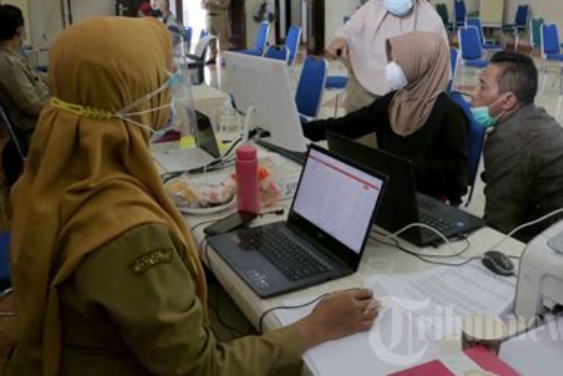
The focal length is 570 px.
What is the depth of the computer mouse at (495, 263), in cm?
135.9
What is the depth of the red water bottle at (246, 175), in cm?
167.2
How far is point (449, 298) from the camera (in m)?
1.262
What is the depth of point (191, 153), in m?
2.258
